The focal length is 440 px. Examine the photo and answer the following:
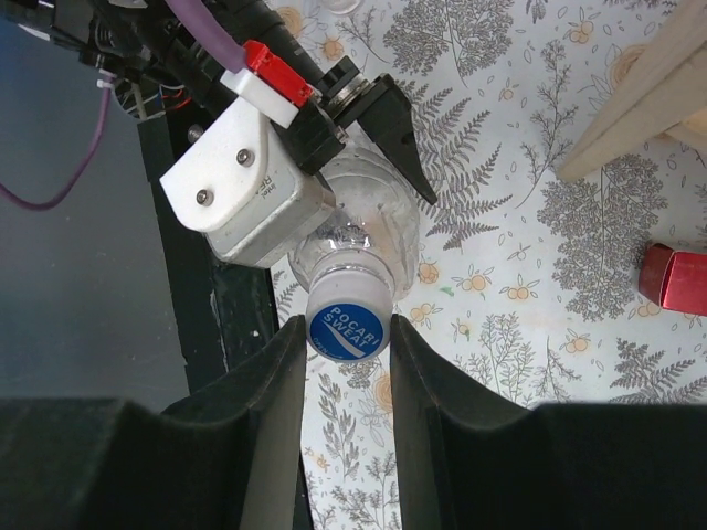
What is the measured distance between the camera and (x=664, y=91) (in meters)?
0.13

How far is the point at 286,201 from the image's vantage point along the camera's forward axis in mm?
135

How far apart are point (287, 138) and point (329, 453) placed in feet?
1.22

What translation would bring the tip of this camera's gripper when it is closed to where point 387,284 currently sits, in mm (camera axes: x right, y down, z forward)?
(13, -14, 1)

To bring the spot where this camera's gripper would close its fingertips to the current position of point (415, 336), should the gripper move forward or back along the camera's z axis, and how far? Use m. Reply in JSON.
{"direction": "back", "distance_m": 0.030}

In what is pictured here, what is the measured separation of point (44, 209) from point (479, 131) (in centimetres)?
50.4

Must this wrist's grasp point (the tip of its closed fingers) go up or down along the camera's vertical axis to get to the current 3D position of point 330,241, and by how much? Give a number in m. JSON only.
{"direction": "up", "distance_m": 0.030}

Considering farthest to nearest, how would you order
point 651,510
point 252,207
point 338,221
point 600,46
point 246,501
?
point 600,46, point 338,221, point 252,207, point 246,501, point 651,510

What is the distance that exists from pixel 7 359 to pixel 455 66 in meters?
0.65

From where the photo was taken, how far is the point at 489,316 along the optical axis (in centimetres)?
37.1

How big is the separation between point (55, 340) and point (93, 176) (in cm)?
21.5

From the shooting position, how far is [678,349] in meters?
0.33

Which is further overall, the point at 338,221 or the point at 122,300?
the point at 122,300

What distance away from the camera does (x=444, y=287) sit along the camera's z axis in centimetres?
38.1

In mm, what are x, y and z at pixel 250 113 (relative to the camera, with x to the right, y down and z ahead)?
(-33, -50, 139)

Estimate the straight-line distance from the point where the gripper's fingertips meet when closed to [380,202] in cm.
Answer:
5.8

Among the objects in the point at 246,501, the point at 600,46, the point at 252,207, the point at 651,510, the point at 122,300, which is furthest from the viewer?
the point at 122,300

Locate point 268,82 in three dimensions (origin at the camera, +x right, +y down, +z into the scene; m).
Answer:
(-0.022, -0.050, 0.114)

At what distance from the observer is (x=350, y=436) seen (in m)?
0.42

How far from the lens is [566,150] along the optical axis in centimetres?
34.2

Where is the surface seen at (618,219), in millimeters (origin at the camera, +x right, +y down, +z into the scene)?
(205, -39, 334)

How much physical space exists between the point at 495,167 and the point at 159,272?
0.36 metres

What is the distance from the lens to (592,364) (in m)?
0.35

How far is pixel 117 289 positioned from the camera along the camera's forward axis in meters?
0.50

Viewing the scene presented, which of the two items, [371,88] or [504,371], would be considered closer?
[371,88]

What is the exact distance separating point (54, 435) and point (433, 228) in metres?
0.36
